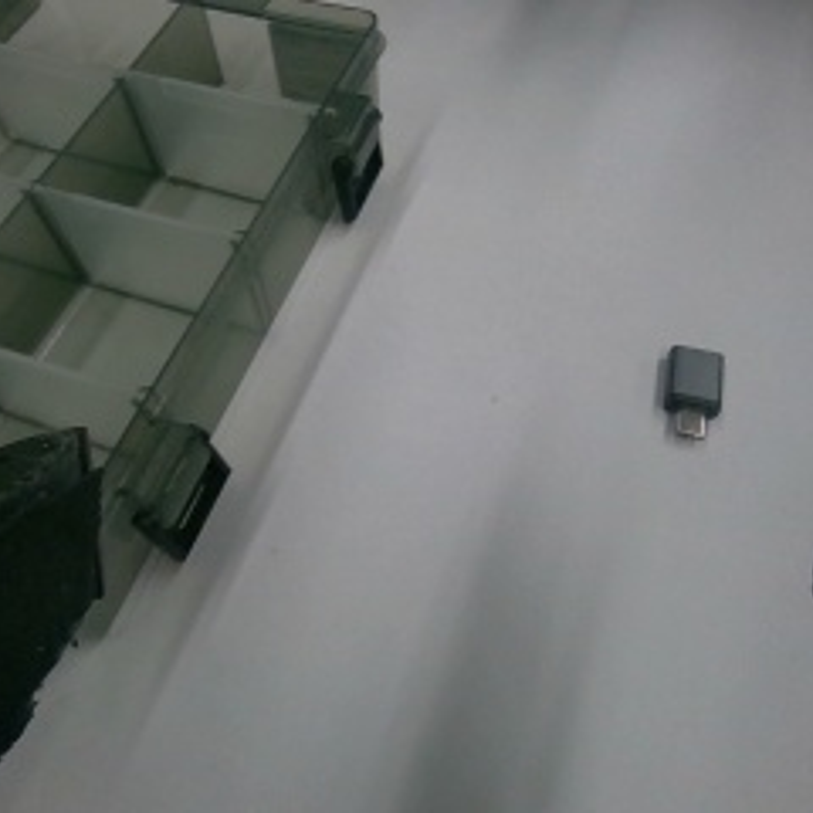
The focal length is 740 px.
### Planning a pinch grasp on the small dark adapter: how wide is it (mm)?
14 mm

